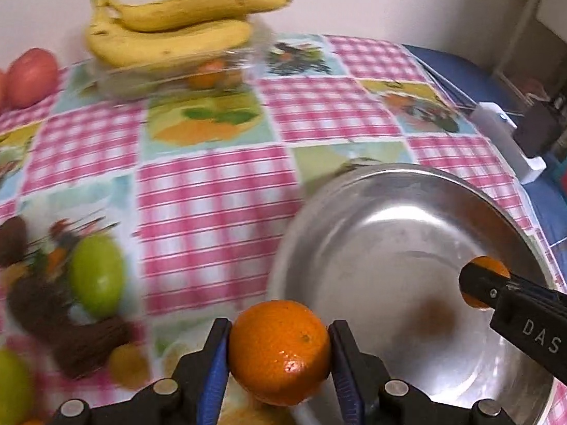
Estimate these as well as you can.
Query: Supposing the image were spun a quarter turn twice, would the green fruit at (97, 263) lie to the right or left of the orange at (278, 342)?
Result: right
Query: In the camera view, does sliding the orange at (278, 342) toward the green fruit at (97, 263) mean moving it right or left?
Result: left
